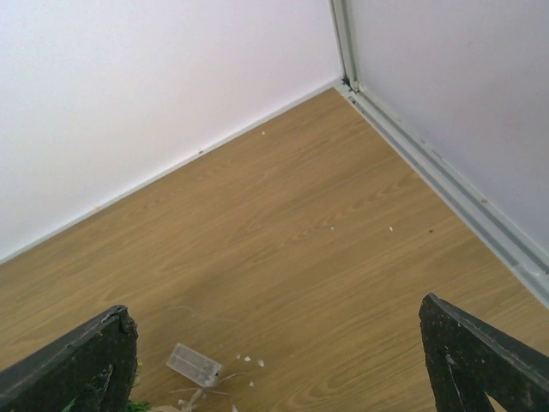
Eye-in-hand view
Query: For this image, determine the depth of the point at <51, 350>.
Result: Maybe 67 mm.
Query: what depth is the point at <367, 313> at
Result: Its depth is about 434 mm.
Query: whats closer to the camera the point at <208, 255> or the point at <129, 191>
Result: The point at <208, 255> sits closer.
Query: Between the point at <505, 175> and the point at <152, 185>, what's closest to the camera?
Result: Should be the point at <505, 175>.
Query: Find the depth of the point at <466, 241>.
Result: That's 446 mm.
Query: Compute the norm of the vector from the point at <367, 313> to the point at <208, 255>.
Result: I'd say 274 mm.
